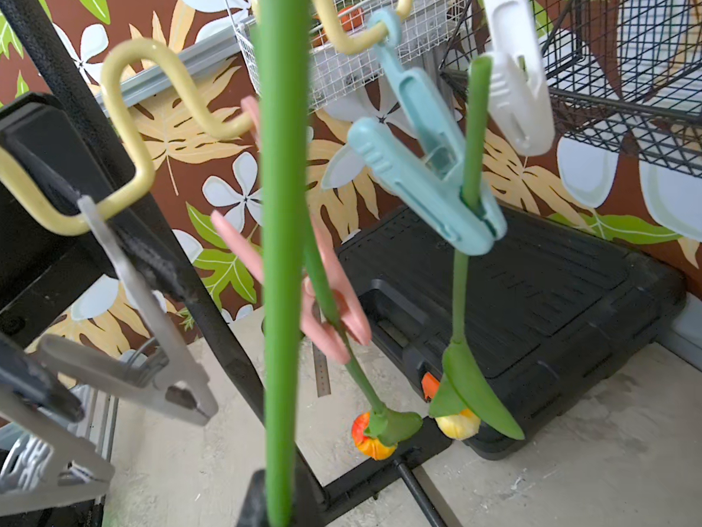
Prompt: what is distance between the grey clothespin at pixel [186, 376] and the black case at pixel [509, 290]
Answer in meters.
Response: 0.451 meters or so.

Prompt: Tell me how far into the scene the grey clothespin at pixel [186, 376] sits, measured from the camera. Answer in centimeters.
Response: Looks like 12.1 centimeters.

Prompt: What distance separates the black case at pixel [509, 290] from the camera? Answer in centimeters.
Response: 50.9 centimeters from the camera.

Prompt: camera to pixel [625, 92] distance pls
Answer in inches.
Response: About 17.9 inches from the camera.

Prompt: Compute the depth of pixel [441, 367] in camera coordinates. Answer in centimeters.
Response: It's 45.1 centimeters away.

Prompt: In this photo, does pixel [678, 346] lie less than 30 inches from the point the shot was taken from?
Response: Yes.

